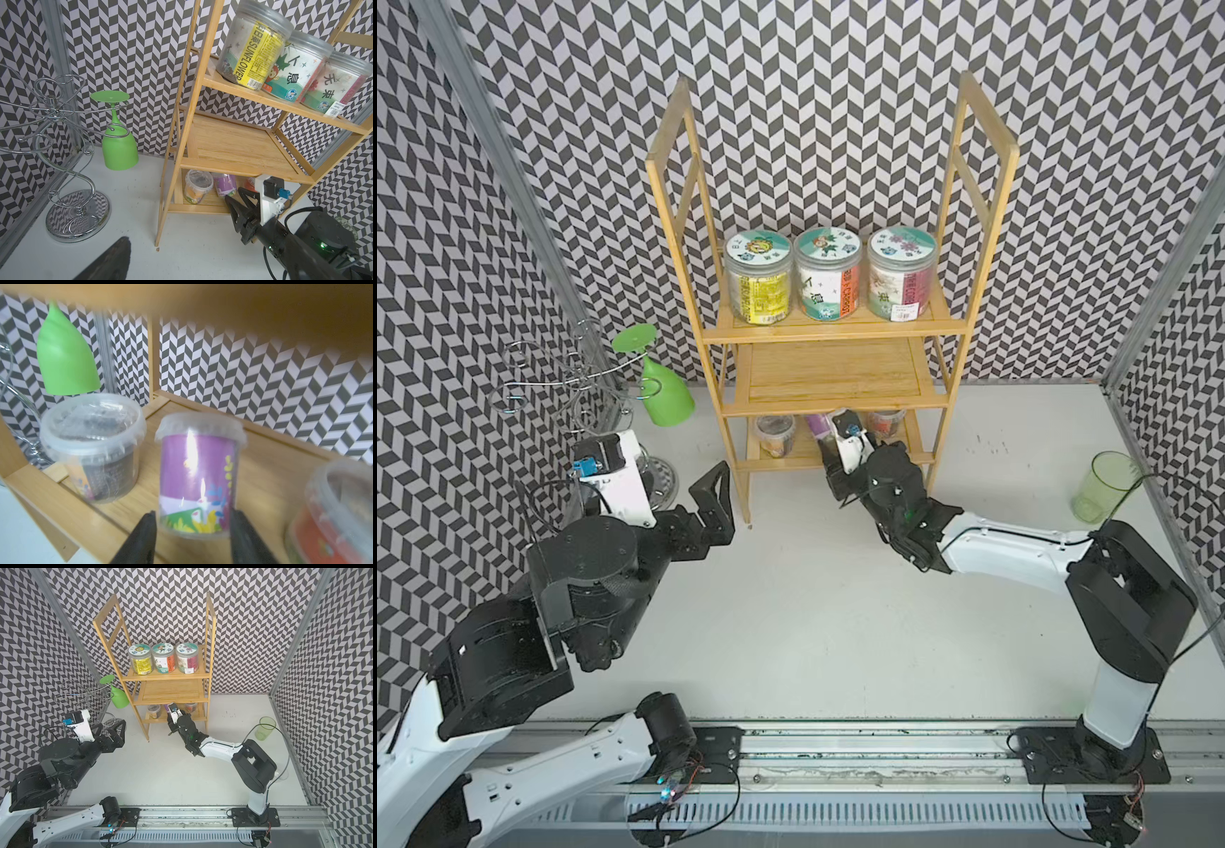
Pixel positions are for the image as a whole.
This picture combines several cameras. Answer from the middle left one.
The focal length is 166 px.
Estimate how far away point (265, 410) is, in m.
0.41
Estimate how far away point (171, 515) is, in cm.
9.3
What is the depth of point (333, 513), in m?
0.09
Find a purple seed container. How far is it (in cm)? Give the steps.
Location: (199, 474)
Edge pixels: (160, 471), (236, 480)
Size in the image = sqrt((236 - 160)**2 + (480 - 471)**2) = 77 px
Real size ~ 4.7 cm
Depth = focal length * real size / size in the image = 166 * 4.7 / 77 = 10.1 cm
